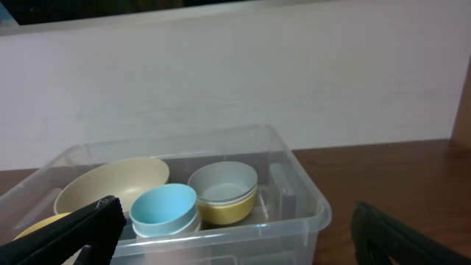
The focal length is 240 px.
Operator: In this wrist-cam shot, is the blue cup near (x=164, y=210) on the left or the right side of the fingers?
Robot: Confirmed: left.
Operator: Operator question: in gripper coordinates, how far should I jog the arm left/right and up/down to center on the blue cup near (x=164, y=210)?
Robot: It's 88 mm left and 144 mm down.
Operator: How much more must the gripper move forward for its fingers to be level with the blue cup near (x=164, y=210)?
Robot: Around 159 mm forward.
